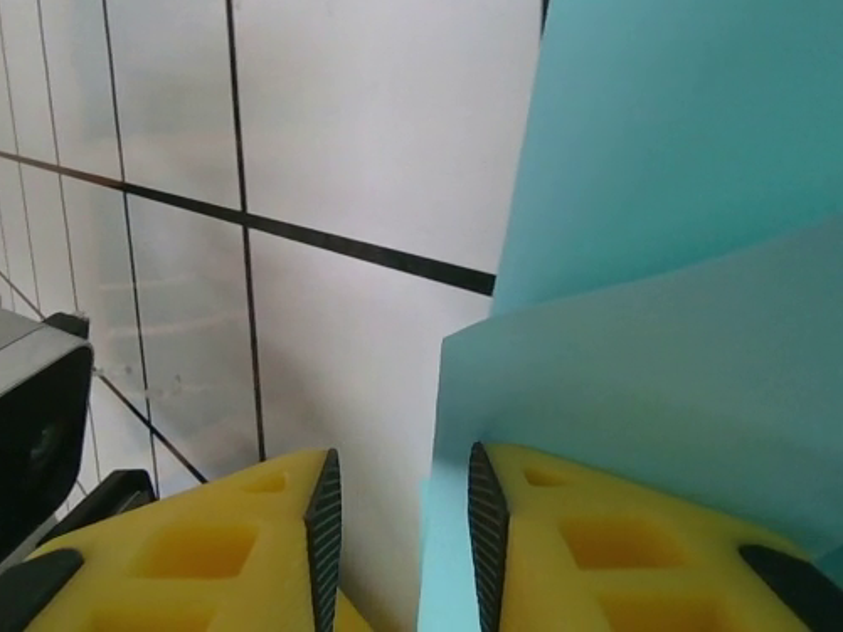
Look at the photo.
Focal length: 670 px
What side-to-side motion aligns the claw with the teal-blue paper at [734, 84]? No need to be exact.
35 mm right
wrist camera: gripper needs up or down to point at the teal-blue paper at [734, 84]?
up
